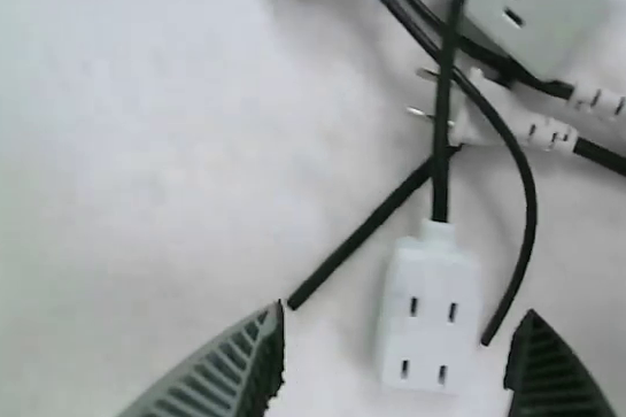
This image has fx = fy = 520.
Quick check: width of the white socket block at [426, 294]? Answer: 1.2 inches.
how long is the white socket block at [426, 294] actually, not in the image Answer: 2.1 inches.
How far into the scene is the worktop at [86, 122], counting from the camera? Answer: 6.7 inches.
